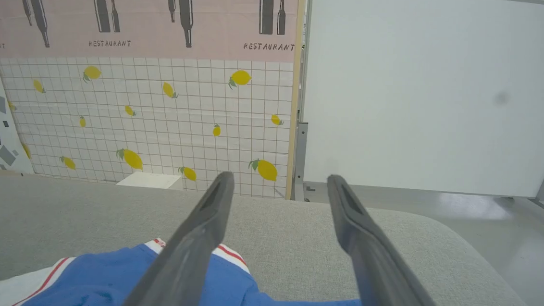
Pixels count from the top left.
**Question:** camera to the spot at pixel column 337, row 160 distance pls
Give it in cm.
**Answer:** 111.3 centimeters

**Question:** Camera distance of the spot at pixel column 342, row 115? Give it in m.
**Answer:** 1.043 meters

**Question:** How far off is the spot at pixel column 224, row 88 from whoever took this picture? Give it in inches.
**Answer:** 34.8 inches

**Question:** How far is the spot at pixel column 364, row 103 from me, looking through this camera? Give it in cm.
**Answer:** 101.6 centimeters

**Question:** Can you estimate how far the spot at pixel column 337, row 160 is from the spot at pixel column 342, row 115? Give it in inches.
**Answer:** 8.4 inches

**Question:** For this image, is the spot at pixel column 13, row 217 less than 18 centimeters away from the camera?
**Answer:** No

